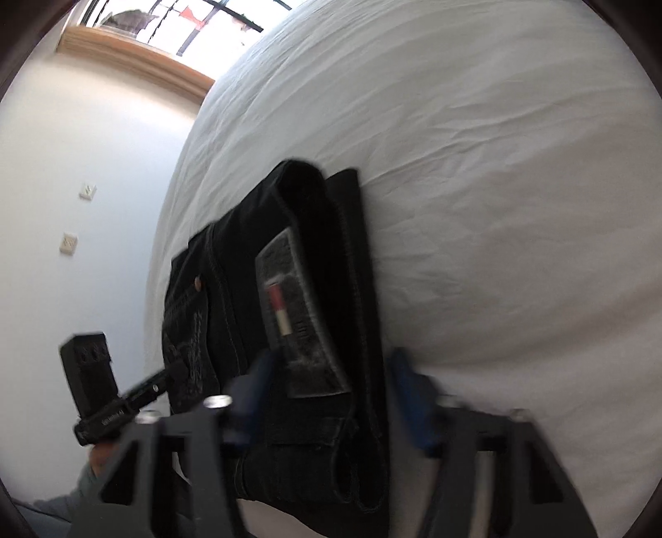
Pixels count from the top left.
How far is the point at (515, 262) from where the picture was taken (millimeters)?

The photo places the point at (515, 262) at a depth of 98 mm.

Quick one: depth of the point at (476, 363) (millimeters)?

In camera coordinates, the point at (476, 363) has a depth of 99 mm.

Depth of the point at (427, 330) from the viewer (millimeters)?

The distance from the camera to the point at (427, 330) is 118 mm.

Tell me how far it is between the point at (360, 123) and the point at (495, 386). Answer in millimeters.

Between the point at (360, 123) and the point at (495, 386), the distance is 214 mm.

